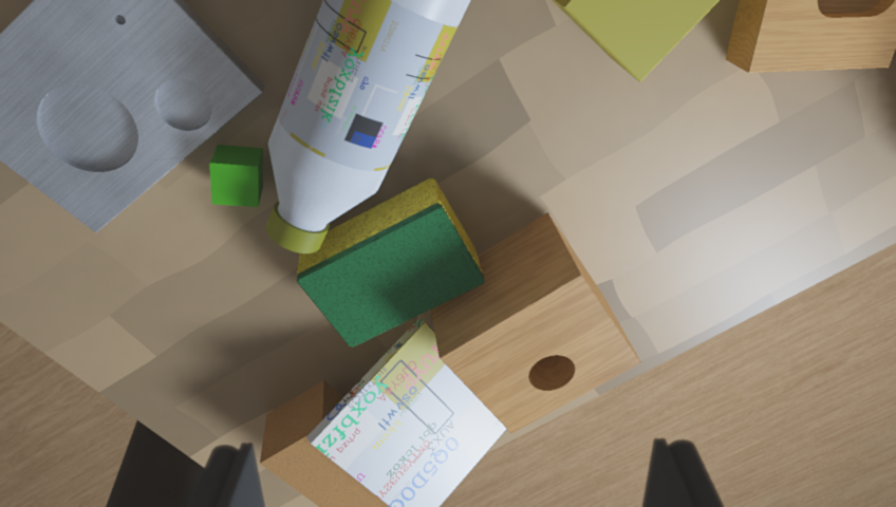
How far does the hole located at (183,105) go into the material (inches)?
0.2 inches.

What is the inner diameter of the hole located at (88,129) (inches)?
1.8 inches.

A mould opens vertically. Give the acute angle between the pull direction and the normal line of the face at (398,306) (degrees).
0 deg.

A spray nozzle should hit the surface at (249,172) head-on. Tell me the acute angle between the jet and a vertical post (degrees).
0 deg.

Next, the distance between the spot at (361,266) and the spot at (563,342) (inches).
4.7 inches.

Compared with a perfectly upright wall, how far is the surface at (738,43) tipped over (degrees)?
0 deg.

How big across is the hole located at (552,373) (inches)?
1.1 inches.

